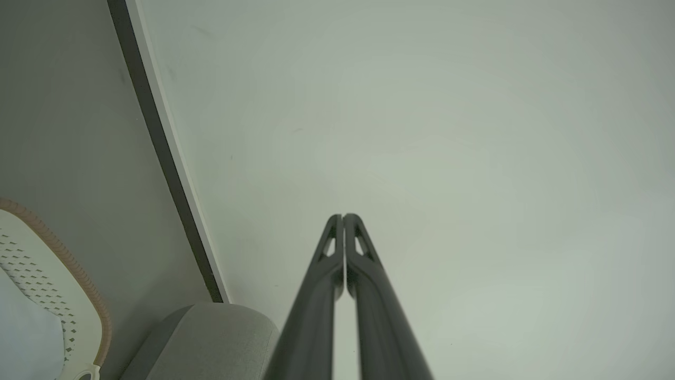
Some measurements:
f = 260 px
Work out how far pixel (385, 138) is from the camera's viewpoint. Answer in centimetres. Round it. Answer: 62
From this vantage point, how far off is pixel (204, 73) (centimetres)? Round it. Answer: 56
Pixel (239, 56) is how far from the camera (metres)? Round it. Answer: 0.54
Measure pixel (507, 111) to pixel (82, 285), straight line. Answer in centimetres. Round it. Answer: 85
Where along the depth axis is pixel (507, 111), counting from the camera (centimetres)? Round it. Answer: 58
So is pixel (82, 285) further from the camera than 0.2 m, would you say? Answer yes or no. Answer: Yes
